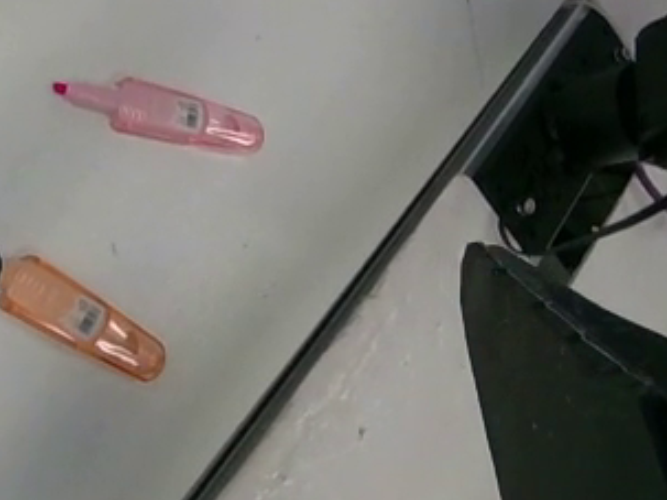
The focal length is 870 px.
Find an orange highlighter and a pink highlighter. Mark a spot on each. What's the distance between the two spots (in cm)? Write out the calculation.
Orange highlighter: at (40, 294), depth ~ 37.8 cm
Pink highlighter: at (141, 109), depth ~ 42.2 cm
Offset in the image plane ~ 9.2 cm
Depth offset = 42.2 - 37.8 = 4.4 cm
Total distance = sqrt(offset in the image plane**2 + depth offset**2) = sqrt(9.2**2 + 4.4**2) = 10.2 cm
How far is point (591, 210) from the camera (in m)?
0.599
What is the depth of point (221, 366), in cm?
43.4
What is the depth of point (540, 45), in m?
0.614
